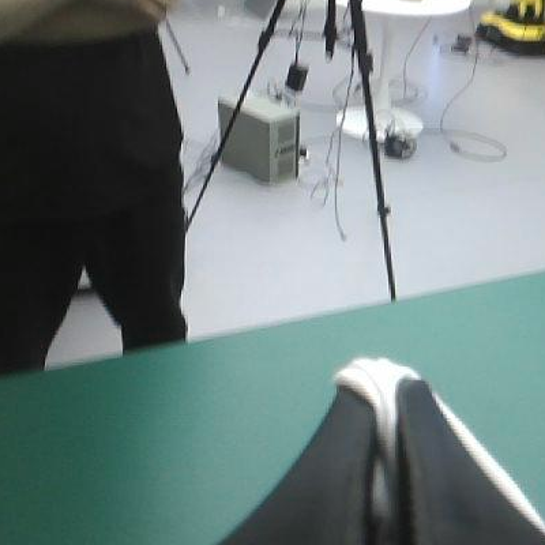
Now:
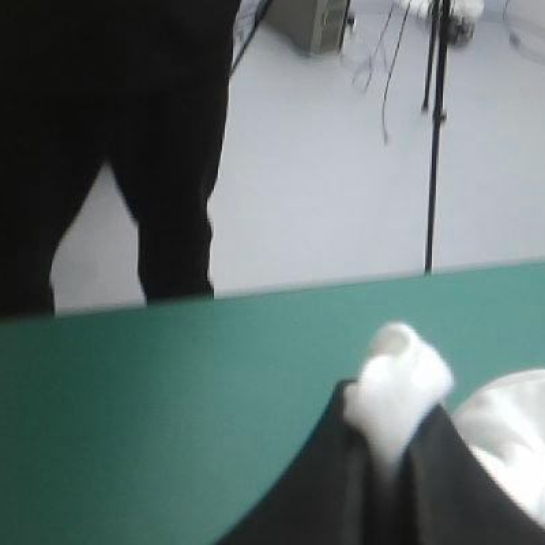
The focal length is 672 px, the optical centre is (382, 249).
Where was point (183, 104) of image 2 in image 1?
[142, 219]
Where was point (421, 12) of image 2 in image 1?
[366, 133]
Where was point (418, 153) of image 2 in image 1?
[377, 252]
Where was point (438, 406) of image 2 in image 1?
on the gripper
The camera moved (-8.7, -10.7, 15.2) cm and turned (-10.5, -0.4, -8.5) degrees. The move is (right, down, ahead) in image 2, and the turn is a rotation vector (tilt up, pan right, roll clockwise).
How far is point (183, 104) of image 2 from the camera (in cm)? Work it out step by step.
Same point in image 1: (142, 219)
Lens distortion: small
Without the rotation = (142, 219) rotated by (10.5, 0.4, 8.5) degrees = (157, 58)
Disparity in y = 58 - 104 = -46 px
Pixels from centre = 58 - 249 = -191 px
Depth = (focal length * move down - pixels from centre * move ahead) / disparity = (672 * (-10.7) - (-191) * 15.2) / (-46) = (-7190.4 - (-2903.2)) / (-46) = -4287.2 / (-46) = 93.2 cm
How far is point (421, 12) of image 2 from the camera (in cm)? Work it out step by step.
Same point in image 1: (366, 133)
Lens distortion: small
Without the rotation = (366, 133) rotated by (10.5, 0.4, 8.5) degrees = (398, 0)
Disparity in x = 398 - 421 = -23 px
Pixels from centre = 398 - 382 = 16 px
Depth = (focal length * move right - pixels from centre * move ahead) / disparity = (672 * (-8.7) - 16 * 15.2) / (-23) = (-5846.4 - 243.2) / (-23) = -6089.6 / (-23) = 264.8 cm
